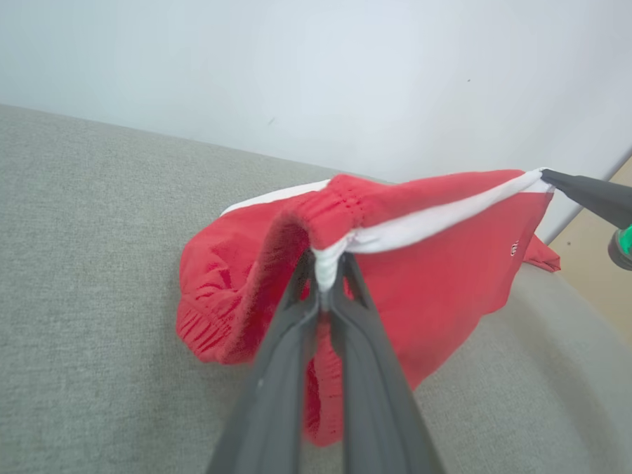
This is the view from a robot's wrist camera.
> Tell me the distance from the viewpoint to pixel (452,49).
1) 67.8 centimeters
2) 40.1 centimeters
1) 67.8 centimeters
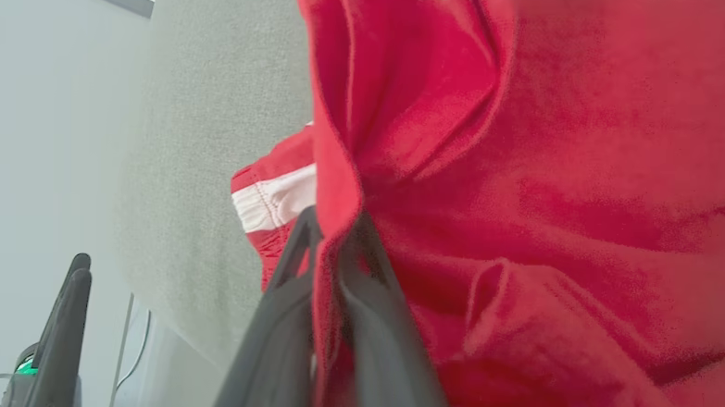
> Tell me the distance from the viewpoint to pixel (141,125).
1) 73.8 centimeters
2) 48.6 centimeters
2) 48.6 centimeters
